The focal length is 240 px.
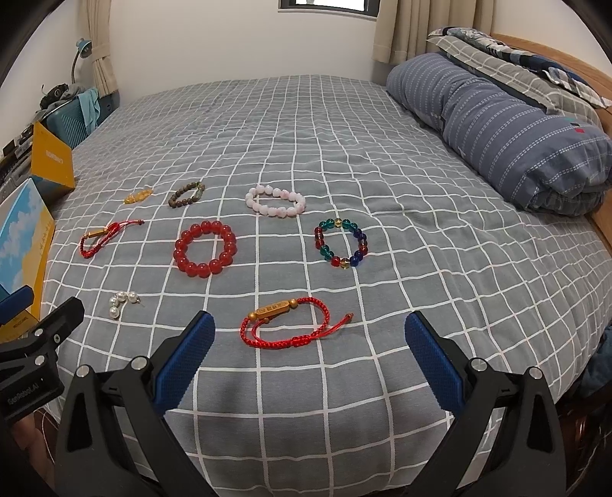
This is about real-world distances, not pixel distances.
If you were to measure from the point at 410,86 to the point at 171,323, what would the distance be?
93.5 cm

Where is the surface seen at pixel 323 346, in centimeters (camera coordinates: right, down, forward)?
(0.9, 7.8, 17.8)

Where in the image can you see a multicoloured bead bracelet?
[340,243]

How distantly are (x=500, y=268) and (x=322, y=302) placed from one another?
0.245 meters

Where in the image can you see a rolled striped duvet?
(505, 126)

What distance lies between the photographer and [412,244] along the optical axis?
0.262 metres

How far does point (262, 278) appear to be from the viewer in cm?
22.3

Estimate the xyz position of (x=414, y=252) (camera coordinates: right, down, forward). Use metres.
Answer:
(0.117, 0.003, 0.255)

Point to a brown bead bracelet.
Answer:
[186,194]

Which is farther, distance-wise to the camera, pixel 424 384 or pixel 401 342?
pixel 401 342

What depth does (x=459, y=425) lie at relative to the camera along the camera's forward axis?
4.0 cm

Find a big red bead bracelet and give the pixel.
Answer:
(205, 249)

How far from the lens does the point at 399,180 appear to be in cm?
36.1

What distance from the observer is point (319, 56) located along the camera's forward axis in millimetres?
866

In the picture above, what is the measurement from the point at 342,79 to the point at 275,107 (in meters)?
0.480

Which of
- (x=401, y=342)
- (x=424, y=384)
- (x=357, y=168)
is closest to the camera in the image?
(x=424, y=384)

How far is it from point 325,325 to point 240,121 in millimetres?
620

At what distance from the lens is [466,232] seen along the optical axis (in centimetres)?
28.0

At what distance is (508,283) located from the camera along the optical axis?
0.739 feet

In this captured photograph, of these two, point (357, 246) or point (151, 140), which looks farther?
point (151, 140)

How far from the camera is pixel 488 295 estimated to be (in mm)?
217

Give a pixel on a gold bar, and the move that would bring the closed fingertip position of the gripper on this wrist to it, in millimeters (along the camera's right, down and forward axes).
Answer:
(273, 310), offset (-34, 15, 60)

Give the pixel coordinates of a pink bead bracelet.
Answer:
(275,201)
